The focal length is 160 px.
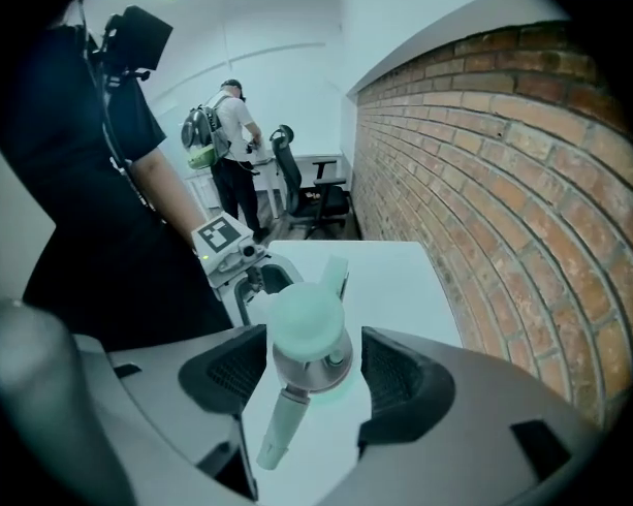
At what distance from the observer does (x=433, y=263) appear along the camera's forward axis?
18.45 inches

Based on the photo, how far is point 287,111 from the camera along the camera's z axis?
1.540 metres

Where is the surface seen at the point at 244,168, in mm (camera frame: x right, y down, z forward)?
(-635, -746, 1200)

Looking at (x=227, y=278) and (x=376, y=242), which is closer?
(x=227, y=278)

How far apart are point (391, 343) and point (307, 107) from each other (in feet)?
7.715

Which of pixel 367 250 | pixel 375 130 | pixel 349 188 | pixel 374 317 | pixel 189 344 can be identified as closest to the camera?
pixel 189 344

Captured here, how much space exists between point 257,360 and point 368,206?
4.704 ft

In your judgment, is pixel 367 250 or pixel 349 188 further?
pixel 349 188

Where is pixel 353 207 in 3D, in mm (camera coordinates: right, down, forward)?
(496, -611, 1998)

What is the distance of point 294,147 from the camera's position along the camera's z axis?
6.061 feet

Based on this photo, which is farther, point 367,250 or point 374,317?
point 367,250

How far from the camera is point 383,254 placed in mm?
523

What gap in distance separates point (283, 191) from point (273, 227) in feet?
1.679

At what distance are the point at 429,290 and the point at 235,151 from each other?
1.578 metres

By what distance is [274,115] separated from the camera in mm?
1570

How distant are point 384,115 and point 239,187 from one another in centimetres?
130.2

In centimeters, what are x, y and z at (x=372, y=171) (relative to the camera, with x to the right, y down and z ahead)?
(46.3, -66.9, 116.4)

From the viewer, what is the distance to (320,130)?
1707 millimetres

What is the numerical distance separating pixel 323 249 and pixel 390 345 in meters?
0.492

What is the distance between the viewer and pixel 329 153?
1584mm

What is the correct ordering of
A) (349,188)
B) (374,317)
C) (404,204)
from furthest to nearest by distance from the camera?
(349,188) > (404,204) > (374,317)

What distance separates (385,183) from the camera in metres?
0.898

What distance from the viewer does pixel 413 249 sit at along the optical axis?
0.529 meters
